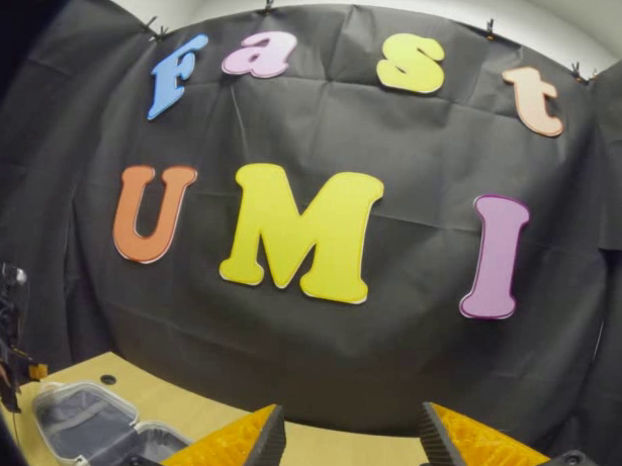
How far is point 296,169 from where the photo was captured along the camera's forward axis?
827mm

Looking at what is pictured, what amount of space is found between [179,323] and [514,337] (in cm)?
90.5

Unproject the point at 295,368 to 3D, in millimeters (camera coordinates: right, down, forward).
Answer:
(-42, 372, 751)

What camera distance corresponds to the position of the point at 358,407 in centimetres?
71.9

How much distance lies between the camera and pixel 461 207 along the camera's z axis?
2.399 feet

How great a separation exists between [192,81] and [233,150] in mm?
394

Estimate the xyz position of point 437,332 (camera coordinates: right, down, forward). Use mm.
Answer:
(295, 254, 698)

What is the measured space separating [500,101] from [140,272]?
119.0 cm

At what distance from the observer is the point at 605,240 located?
2.341 ft

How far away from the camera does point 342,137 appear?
82.2cm

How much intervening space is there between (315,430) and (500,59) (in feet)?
4.47

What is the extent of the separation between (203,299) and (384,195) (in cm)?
54.6

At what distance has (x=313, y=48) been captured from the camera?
0.89m

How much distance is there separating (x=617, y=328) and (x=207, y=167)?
1322mm

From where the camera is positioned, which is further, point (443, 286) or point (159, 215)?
point (159, 215)

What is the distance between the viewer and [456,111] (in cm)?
78.5

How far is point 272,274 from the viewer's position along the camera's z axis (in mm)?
791

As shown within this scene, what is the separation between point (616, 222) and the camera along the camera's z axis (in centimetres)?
69.1

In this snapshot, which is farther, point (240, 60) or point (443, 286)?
point (240, 60)

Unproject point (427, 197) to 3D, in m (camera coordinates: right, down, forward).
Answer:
(0.270, -0.103, 0.748)
